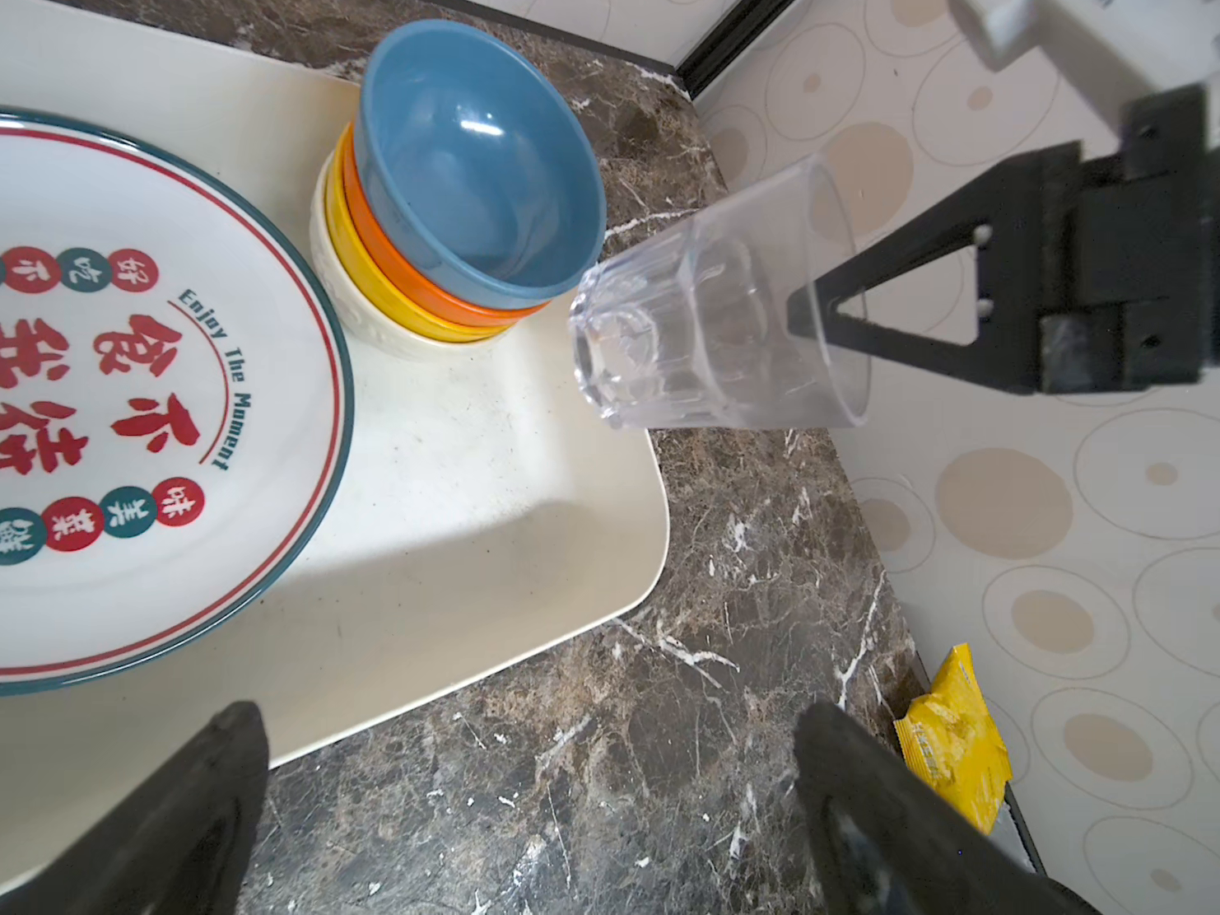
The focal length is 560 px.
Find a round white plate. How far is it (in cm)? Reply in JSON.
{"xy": [53, 374], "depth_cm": 21.0}
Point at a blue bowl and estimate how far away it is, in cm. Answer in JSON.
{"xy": [475, 155], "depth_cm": 26.9}
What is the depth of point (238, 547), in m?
0.220
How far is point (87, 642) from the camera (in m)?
0.184
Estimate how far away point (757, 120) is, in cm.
64.7
